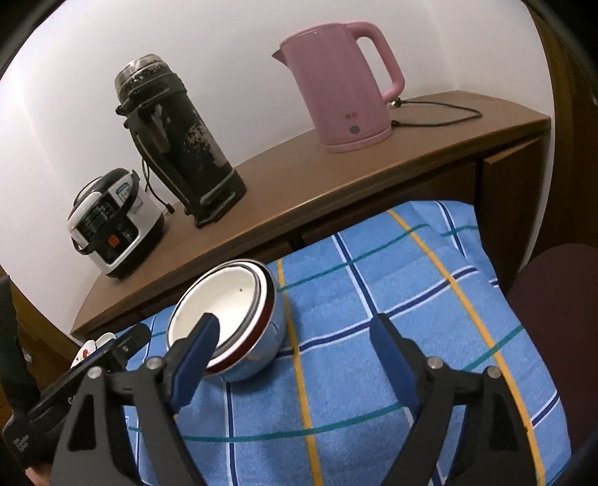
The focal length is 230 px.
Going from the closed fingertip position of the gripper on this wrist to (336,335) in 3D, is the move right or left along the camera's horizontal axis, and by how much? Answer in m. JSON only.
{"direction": "right", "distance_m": 0.038}

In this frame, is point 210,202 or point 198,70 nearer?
point 210,202

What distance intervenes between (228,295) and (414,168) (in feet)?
0.93

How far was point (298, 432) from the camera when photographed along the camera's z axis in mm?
143

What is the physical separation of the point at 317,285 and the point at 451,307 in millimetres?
139

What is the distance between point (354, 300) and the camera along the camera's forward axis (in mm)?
210

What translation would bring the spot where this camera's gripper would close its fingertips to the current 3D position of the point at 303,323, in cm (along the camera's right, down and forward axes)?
(1.0, 2.9, 8.7)

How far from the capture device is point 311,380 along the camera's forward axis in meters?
0.17

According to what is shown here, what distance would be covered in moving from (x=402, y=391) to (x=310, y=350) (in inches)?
5.16

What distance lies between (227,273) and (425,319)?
193 mm

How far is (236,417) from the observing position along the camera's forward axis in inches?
6.71

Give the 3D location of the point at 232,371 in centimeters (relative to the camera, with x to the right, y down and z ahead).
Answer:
(-4.4, 8.5, 15.0)

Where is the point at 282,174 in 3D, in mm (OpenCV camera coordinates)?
(-16, -145, 391)

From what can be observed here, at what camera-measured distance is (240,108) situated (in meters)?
0.52

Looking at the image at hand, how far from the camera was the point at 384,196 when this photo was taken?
0.29 meters

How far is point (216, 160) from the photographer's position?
346 mm

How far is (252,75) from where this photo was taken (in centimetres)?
46.4

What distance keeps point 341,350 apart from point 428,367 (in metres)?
0.12

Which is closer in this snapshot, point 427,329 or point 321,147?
point 427,329

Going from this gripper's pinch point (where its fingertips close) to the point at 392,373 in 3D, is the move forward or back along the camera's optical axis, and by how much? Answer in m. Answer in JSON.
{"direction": "back", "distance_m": 0.049}

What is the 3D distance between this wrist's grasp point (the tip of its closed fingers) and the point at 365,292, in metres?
0.11

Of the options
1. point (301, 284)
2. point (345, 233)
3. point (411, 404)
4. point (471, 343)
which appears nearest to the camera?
point (411, 404)

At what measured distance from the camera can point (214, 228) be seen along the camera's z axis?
0.35m

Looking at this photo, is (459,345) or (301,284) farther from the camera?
(301,284)

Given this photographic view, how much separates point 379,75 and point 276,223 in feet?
1.94

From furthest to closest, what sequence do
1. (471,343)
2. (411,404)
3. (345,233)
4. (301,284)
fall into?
(345,233) > (301,284) > (471,343) > (411,404)

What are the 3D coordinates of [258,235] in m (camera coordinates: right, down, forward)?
(-0.044, -0.027, 0.302)
